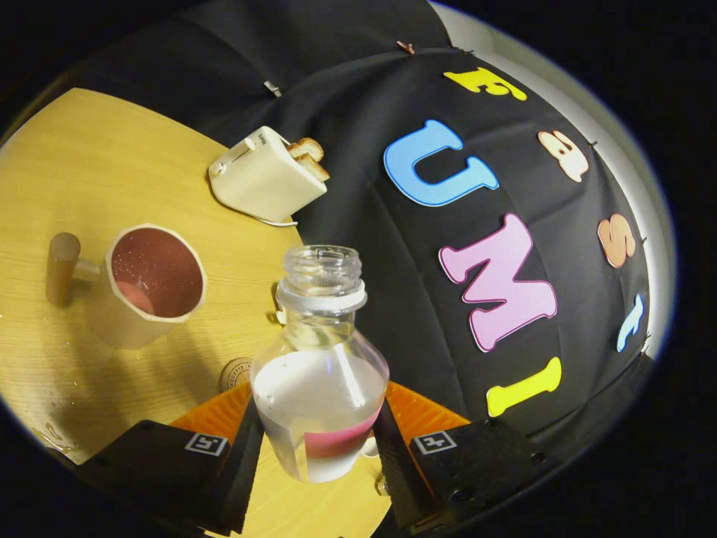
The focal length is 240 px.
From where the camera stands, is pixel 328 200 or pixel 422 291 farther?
pixel 328 200

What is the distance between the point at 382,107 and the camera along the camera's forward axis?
2.323 ft

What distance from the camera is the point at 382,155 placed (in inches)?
27.49

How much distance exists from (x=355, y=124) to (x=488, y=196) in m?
0.523

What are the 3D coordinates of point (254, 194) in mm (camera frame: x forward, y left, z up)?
(408, 189, 163)

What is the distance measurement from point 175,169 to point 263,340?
39.0cm

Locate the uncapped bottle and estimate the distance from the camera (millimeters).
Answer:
(320,388), 83 millimeters

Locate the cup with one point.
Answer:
(155, 288)

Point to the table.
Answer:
(62,172)

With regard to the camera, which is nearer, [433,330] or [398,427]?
[398,427]

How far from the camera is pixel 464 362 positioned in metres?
0.608

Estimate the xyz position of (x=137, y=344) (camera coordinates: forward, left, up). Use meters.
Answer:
(0.125, 0.172, -0.069)

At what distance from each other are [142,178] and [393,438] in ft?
1.458

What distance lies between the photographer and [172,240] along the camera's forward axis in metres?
0.138

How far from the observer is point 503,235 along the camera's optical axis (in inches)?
23.95

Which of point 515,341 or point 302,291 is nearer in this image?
point 302,291

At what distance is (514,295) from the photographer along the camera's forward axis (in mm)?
592

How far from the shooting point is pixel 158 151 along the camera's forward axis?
29.7 centimetres

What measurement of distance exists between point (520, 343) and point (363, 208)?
0.660 meters

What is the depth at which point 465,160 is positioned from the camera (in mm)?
641
